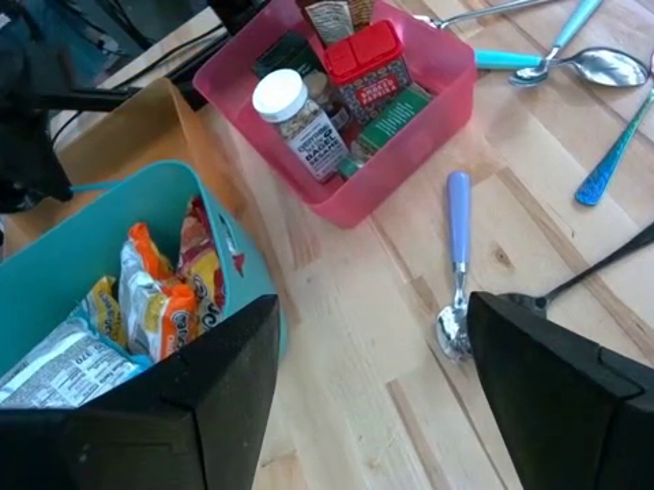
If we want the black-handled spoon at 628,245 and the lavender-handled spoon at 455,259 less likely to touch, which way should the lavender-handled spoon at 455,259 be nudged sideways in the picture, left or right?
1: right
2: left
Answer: 2
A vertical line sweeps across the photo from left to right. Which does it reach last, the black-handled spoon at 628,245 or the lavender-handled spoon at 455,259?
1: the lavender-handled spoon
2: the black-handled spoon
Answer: 2
